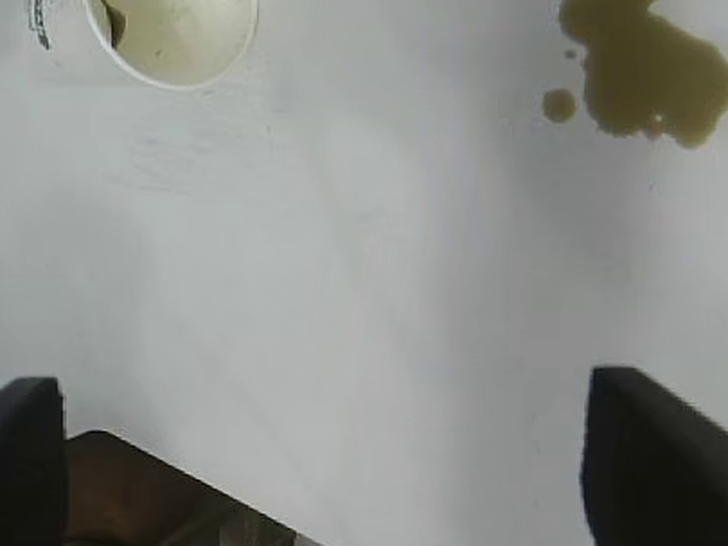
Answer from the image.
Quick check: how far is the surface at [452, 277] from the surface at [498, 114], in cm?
around 6.7 centimeters

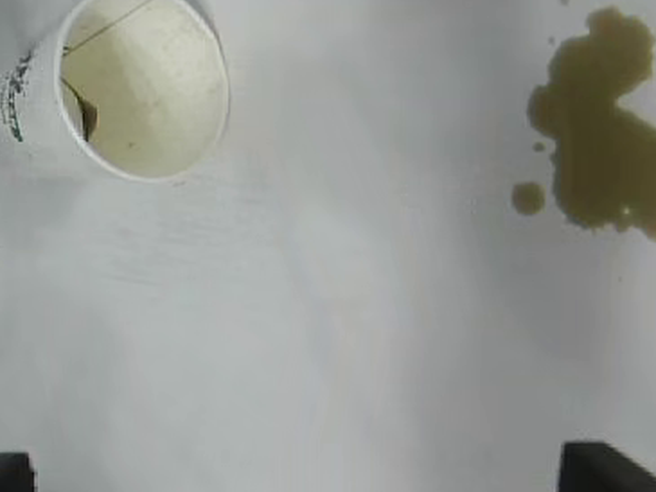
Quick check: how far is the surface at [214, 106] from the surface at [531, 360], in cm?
around 17.3 centimeters

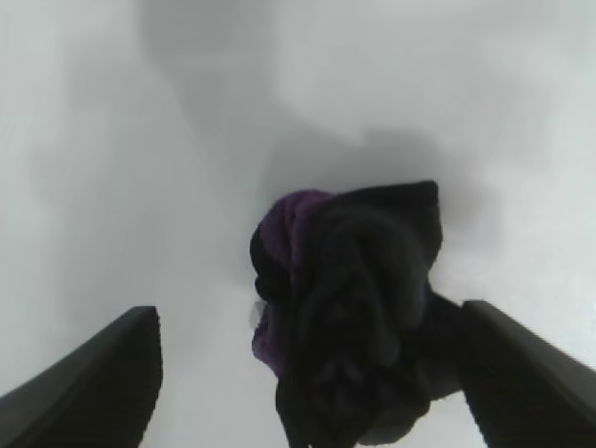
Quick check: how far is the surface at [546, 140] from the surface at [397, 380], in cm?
around 9.1 centimeters

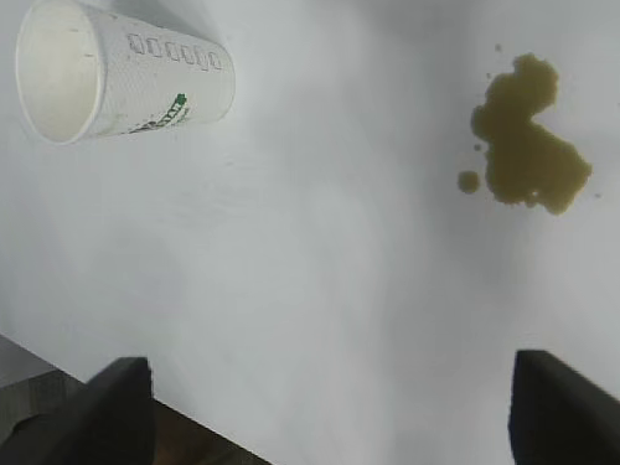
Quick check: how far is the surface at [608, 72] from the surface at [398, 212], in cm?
around 12.3 centimeters

